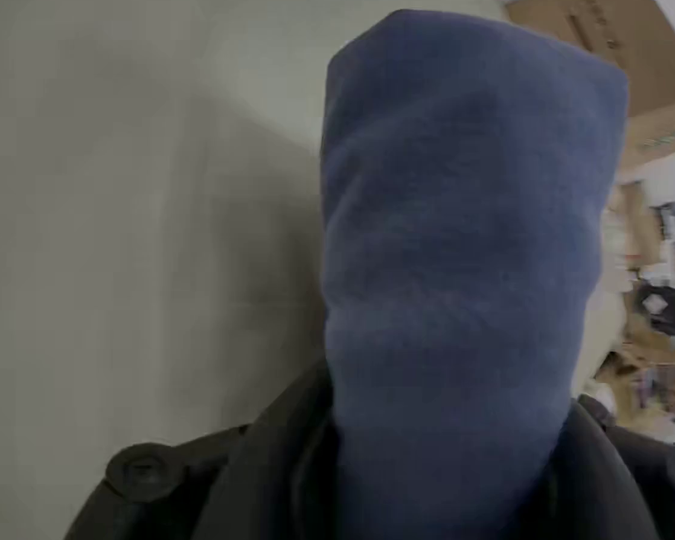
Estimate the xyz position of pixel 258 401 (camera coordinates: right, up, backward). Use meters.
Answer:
(-0.048, -0.078, -0.195)

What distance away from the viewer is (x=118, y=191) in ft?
0.529

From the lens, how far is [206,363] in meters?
0.182

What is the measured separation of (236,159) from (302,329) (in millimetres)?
114

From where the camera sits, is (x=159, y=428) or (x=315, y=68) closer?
(x=159, y=428)

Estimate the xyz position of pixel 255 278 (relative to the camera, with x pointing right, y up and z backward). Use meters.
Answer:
(-0.049, -0.006, -0.206)

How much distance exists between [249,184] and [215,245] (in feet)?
0.148

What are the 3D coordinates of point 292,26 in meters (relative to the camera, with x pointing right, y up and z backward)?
(-0.050, 0.201, -0.244)

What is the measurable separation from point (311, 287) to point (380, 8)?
34.8 cm

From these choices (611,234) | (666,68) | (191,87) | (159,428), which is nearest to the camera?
(159,428)

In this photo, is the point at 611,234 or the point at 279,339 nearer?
the point at 279,339

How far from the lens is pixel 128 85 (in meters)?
0.163

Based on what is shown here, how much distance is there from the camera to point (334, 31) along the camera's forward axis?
0.276m

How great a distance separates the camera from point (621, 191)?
4.624 feet

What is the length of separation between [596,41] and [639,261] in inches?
51.74

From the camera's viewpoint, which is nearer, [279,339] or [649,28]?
[279,339]

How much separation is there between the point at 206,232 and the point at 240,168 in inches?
1.86

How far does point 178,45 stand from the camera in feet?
0.597

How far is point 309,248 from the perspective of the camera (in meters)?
0.233

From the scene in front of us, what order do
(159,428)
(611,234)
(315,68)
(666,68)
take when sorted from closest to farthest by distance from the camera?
(159,428) → (315,68) → (666,68) → (611,234)

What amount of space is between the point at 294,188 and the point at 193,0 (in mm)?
162

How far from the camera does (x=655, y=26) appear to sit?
0.483 m

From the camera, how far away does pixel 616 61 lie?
0.610m
